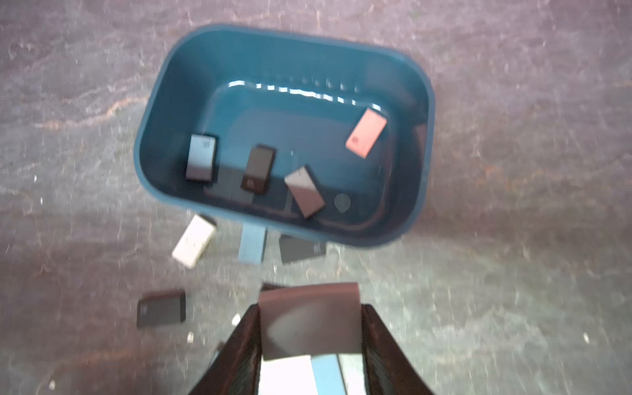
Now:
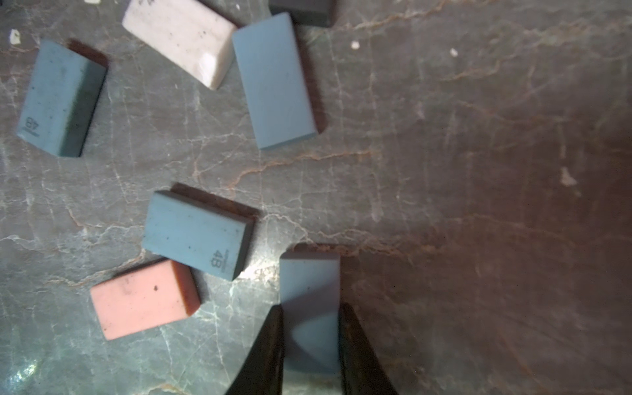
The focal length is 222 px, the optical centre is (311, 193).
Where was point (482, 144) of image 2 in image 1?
out of view
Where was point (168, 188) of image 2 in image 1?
out of view
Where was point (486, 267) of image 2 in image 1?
out of view
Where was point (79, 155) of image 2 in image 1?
out of view
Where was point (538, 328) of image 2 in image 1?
out of view
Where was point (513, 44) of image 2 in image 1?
[427, 362]
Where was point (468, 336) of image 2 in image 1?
out of view
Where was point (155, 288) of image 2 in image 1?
out of view
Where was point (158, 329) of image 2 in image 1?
out of view
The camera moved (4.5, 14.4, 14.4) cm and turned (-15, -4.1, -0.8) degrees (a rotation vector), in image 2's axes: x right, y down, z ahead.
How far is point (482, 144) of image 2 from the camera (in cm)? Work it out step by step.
Same point in image 1: out of view, so can't triangulate
Estimated depth: about 8.8 cm
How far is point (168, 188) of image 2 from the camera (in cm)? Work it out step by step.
Same point in image 1: out of view, so can't triangulate
Estimated depth: about 10.5 cm
